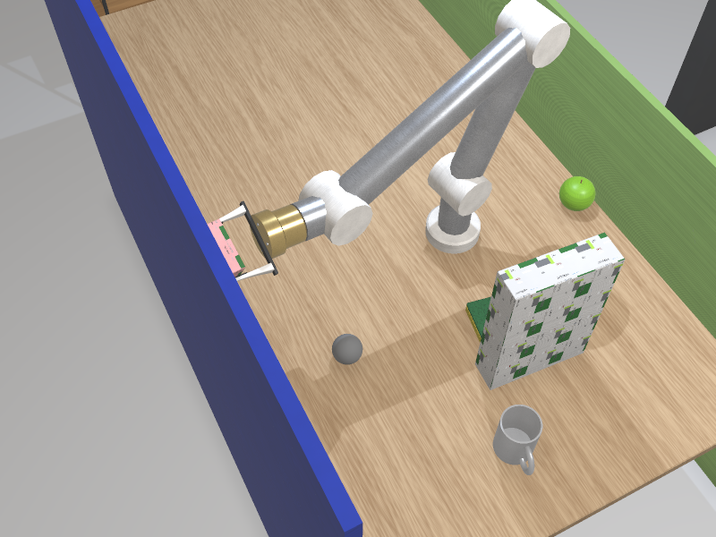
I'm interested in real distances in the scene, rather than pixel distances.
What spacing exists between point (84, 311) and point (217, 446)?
580 millimetres

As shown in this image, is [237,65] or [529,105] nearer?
[237,65]

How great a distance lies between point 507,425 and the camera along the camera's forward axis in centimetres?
146.8

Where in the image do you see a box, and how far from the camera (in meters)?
(546,309), 1.351 meters

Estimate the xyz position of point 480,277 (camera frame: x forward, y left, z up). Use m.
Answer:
(1.668, -0.242, -0.019)

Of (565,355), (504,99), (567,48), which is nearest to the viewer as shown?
(504,99)

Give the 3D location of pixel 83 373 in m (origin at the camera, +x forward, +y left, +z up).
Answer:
(2.275, 0.741, -0.284)

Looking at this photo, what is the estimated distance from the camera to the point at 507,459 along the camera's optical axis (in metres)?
1.432

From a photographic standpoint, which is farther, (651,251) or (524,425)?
(651,251)

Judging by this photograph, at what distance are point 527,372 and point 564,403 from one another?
0.273 feet

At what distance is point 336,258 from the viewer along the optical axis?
5.559 ft

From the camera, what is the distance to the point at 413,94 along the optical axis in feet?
6.459

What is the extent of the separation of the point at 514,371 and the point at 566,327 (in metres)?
0.130

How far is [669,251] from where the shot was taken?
1907 millimetres

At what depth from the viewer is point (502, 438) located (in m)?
1.394

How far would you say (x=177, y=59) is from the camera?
6.680ft

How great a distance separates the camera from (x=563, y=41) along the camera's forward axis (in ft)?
4.565

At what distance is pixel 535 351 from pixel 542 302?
6.77 inches
